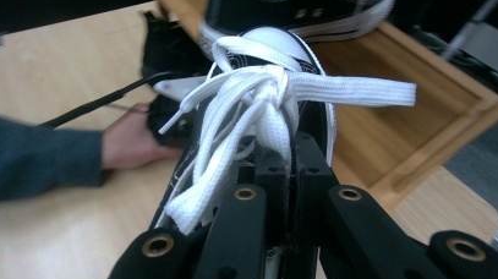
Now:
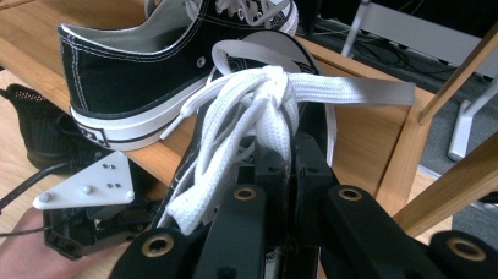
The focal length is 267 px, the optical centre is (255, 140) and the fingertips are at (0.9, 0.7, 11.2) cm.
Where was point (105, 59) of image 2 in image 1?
out of view
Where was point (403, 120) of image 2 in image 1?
[460, 111]
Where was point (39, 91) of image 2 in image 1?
[174, 13]
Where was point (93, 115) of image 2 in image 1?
[218, 28]
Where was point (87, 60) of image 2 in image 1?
out of view
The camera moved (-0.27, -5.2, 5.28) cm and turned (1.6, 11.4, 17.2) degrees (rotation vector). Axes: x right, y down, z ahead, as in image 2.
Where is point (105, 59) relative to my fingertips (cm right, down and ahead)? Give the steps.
Same point in image 1: out of view, so can't triangulate
Estimated depth ≈ 14.4 cm
Right of the camera = (x - centre x) · depth / focal length = (105 - 255) · 14.4 / 267 = -8.1 cm
Down from the camera = (y - centre y) · depth / focal length = (59 - 140) · 14.4 / 267 = -4.4 cm
From the fingertips = (right, down, depth) - fingertips = (-8.1, -4.4, 14.4) - (0.9, 0.7, 11.2) = (-9.0, -5.1, 3.2) cm
Would closing now pinch that exact spot? no
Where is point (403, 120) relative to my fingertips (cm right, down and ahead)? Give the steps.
Same point in image 1: (460, 111)
Lens distortion: small
Without the rotation = (460, 111) rotated by (-1.6, -11.4, -17.2) degrees = (372, 76)
Parallax in y = 76 - 120 = -44 px
Pixels from centre = 76 - 140 = -64 px
Depth = (focal length · move down - pixels from centre · move ahead) / parallax = (267 · (-5.2) - (-64) · 5.28) / (-44) = (-1388.4 - (-337.92)) / (-44) = -1050.48 / (-44) = 23.9 cm
Right of the camera = (x - centre x) · depth / focal length = (403 - 255) · 23.9 / 267 = 13.2 cm
Down from the camera = (y - centre y) · depth / focal length = (120 - 140) · 23.9 / 267 = -1.8 cm
From the fingertips = (right, down, depth) - fingertips = (13.2, -1.8, 23.9) - (0.9, 0.7, 11.2) = (12.3, -2.5, 12.7) cm
Would closing now pinch that exact spot? no
